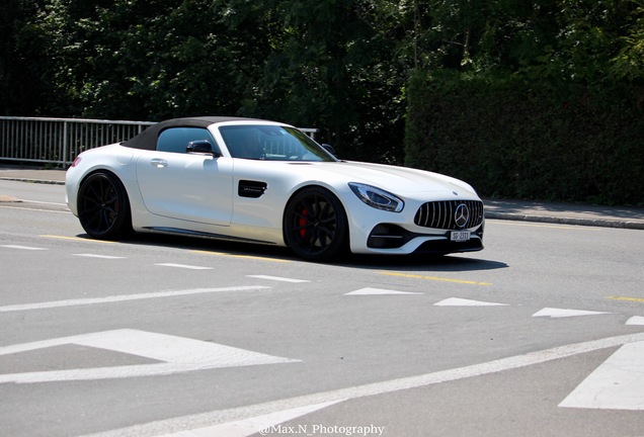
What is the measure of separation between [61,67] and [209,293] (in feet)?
95.0

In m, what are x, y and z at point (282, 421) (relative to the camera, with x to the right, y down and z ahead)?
(-0.18, 0.92, 5.22)

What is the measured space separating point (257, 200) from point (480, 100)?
13089 millimetres

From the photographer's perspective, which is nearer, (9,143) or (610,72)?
(610,72)

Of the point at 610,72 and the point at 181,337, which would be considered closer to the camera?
the point at 181,337

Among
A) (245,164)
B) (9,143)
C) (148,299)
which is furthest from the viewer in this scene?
(9,143)

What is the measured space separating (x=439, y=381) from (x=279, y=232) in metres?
5.69

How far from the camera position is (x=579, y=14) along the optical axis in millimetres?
23281

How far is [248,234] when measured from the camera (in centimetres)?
1191

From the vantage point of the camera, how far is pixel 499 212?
19.8 meters

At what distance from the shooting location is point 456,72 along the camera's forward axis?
24516mm

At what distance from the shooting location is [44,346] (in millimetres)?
6805

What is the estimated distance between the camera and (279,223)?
11.6 meters

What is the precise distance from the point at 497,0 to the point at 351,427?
20.5m

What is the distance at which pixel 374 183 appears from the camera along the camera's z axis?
36.7 ft

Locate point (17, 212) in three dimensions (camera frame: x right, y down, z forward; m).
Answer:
(-4.37, -0.08, 16.61)

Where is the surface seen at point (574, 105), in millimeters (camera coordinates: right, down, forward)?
(4967, -2220, 22750)

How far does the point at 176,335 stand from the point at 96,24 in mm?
28469

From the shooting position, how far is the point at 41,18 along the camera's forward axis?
119ft

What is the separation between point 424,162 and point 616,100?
14.7 ft

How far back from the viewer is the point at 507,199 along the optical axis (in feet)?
75.7

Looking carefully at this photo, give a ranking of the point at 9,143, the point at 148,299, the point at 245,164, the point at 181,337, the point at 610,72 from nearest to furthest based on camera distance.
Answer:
1. the point at 181,337
2. the point at 148,299
3. the point at 245,164
4. the point at 610,72
5. the point at 9,143

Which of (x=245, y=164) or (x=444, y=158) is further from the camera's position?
(x=444, y=158)
